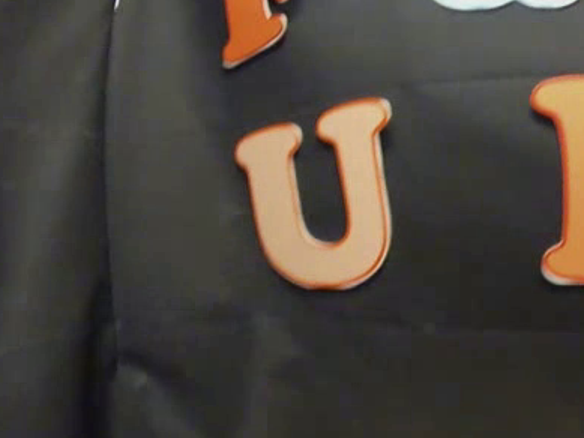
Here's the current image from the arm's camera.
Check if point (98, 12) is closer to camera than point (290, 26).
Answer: No.
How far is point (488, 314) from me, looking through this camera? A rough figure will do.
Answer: 23 inches.
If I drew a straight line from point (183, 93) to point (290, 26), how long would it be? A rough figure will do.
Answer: 9 inches.
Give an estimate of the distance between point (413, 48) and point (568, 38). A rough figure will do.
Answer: 9 inches.
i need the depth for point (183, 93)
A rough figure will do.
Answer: 32 inches.
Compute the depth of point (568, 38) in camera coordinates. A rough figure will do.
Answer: 22 inches.
